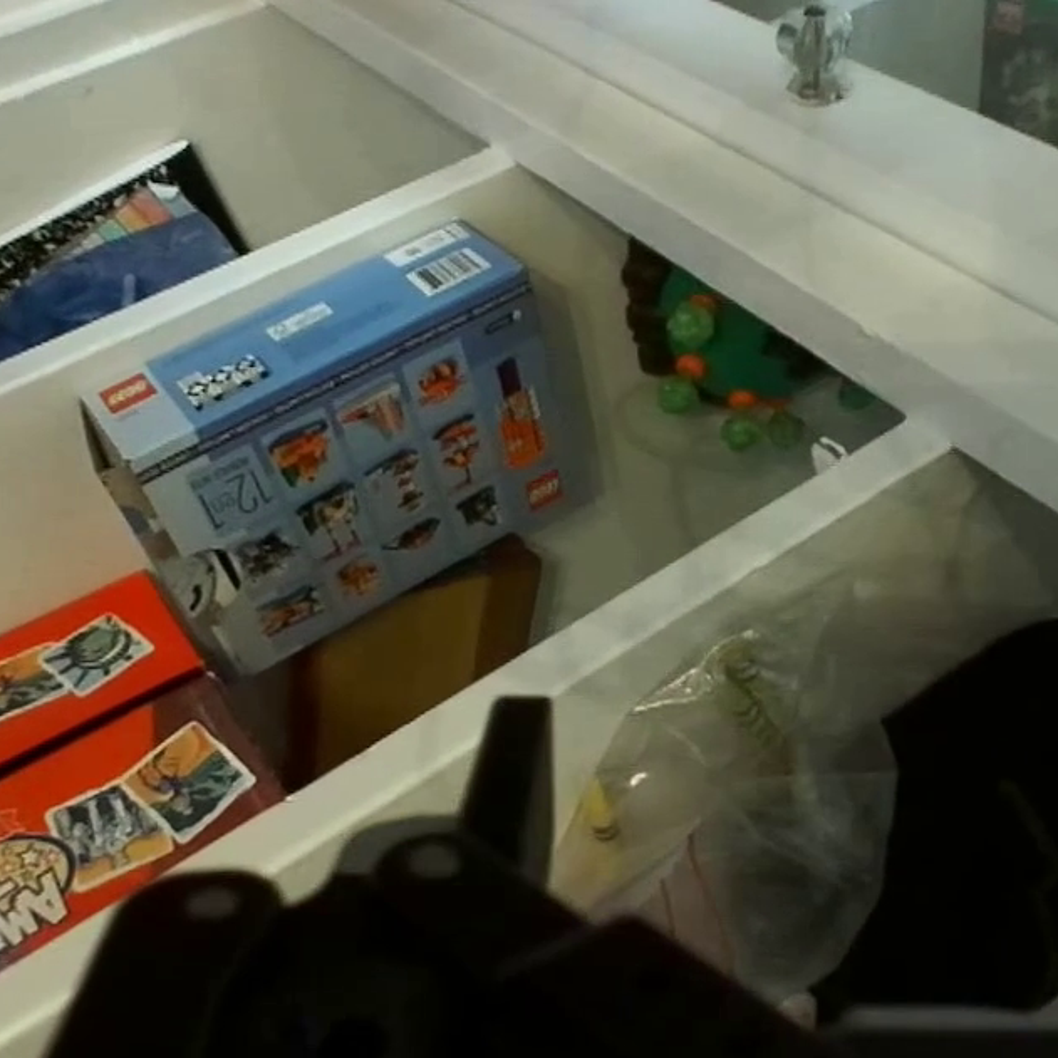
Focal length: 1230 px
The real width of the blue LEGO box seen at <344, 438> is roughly 7.7 in.
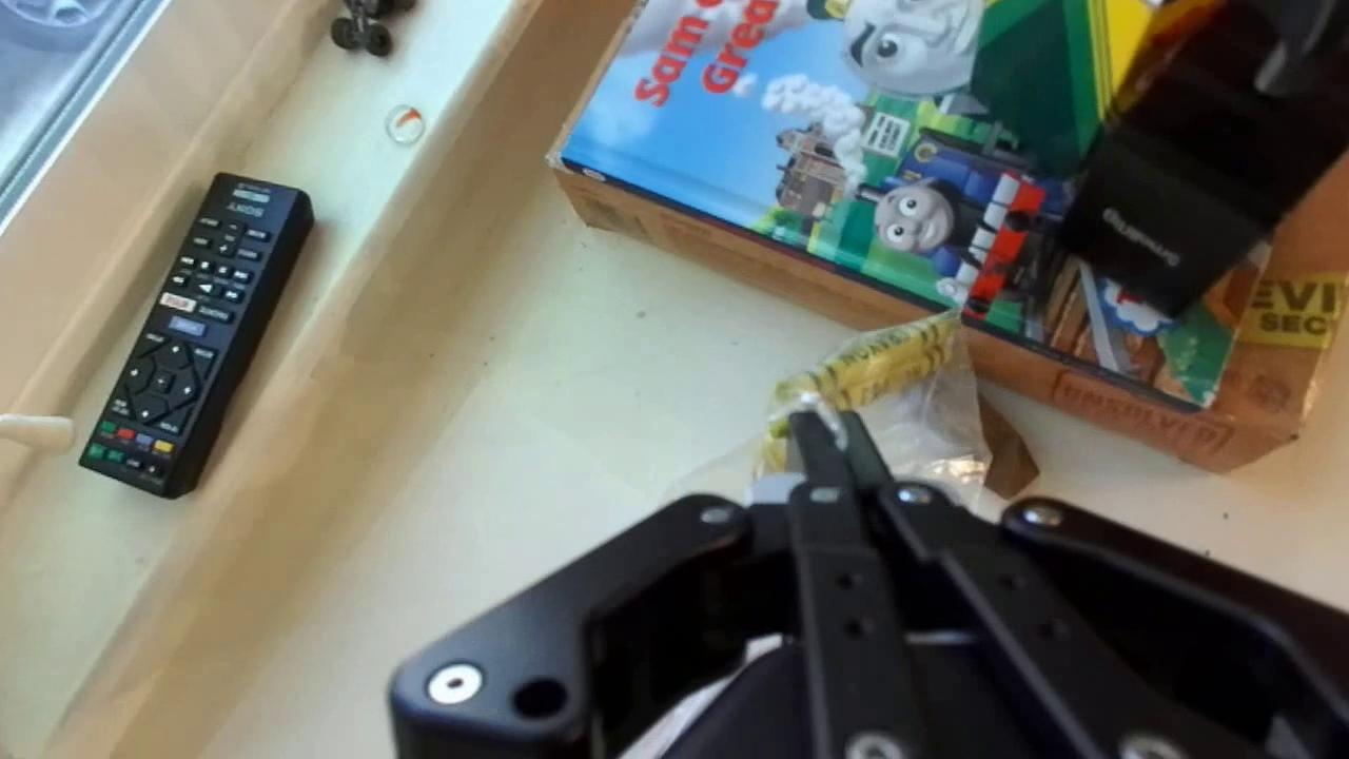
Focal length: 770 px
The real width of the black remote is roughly 1.8 in.
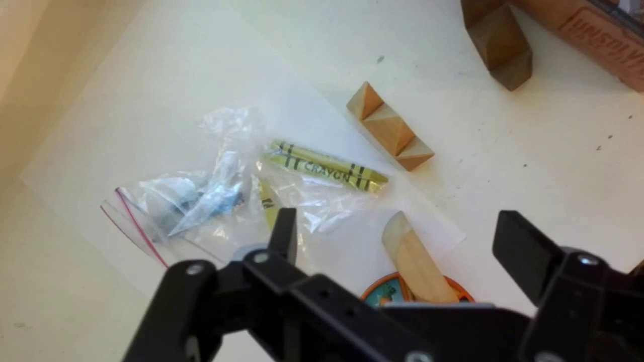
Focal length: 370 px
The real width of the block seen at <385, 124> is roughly 0.8 in.
